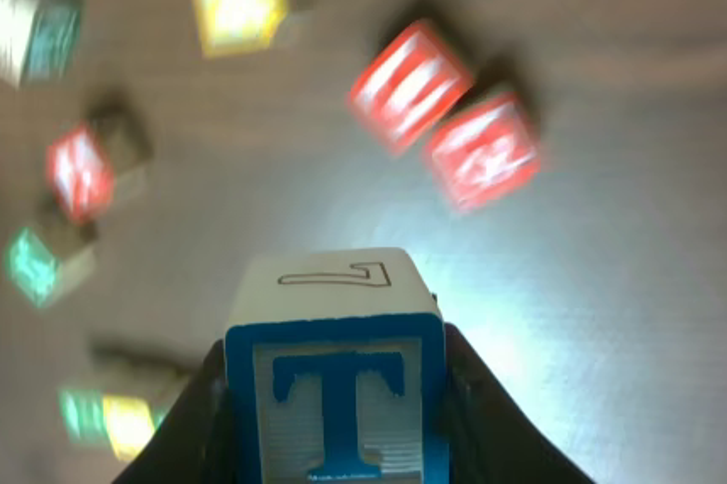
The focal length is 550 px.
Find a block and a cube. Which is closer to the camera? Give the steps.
Block: at (336, 325), depth ≈ 8.0 cm
Cube: at (27, 16), depth ≈ 23.8 cm
Compare the depths: 8.0 < 23.8
Closer to the camera: block
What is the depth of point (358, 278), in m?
0.094
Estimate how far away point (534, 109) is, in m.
0.209
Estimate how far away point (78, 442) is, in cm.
36.3
